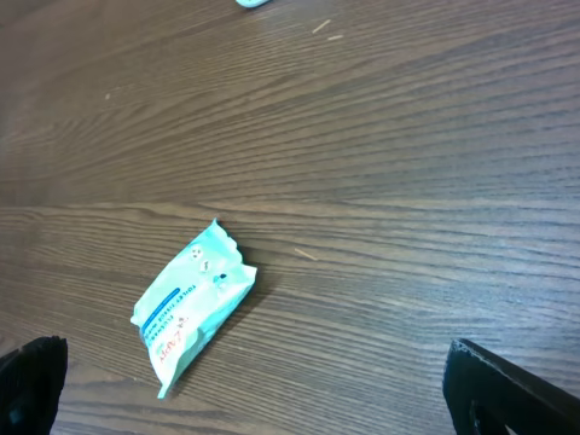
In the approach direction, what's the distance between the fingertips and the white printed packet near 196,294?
About 17.6 centimeters
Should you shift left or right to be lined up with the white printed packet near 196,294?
Left
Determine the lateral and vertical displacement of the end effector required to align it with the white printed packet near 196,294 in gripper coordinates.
Left by 4.4 centimeters, down by 10.8 centimeters
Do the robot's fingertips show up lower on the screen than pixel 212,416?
No
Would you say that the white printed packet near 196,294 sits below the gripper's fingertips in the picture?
No
